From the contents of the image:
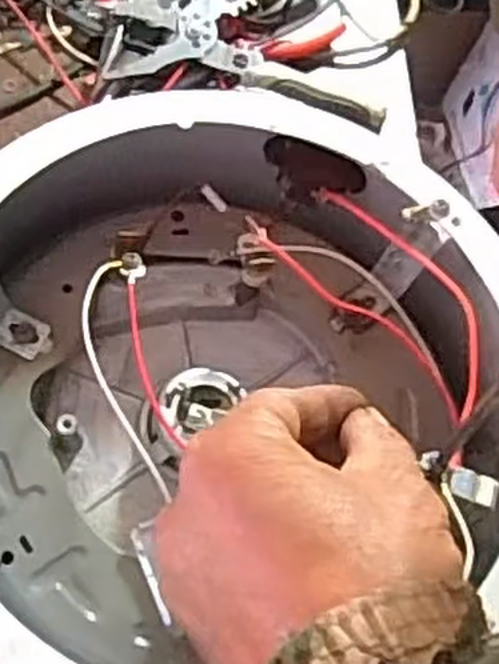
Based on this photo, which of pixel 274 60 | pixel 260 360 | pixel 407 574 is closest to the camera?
pixel 407 574

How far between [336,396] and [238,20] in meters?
0.355

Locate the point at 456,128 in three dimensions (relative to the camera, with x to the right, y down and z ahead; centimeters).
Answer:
(31.2, -31.2, 143.7)

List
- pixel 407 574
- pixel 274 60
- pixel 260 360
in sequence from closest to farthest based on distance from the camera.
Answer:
pixel 407 574 < pixel 260 360 < pixel 274 60

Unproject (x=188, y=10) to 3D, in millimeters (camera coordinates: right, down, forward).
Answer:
(-39, -212, 592)

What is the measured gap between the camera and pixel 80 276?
1.291 feet

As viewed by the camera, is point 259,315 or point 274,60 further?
point 274,60

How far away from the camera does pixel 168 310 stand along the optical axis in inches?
15.91

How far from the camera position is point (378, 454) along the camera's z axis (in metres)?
0.300

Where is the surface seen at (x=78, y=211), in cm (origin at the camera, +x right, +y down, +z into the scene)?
(-8.1, -5.7, 42.9)

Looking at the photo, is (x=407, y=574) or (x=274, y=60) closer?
(x=407, y=574)

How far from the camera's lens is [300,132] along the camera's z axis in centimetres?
37.6

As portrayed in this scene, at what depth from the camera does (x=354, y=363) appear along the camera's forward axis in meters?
0.411

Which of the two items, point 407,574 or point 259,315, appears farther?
point 259,315

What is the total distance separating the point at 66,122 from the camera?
36.4 centimetres

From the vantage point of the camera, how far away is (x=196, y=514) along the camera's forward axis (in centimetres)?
27.5

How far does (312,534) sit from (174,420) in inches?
4.91

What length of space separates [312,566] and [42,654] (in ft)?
0.307

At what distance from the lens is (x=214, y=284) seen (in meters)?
0.409

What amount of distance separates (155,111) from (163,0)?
264 mm

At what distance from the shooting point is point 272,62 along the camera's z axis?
602 millimetres

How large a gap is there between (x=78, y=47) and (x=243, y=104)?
0.267 metres

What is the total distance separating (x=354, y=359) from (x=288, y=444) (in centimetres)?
13.8
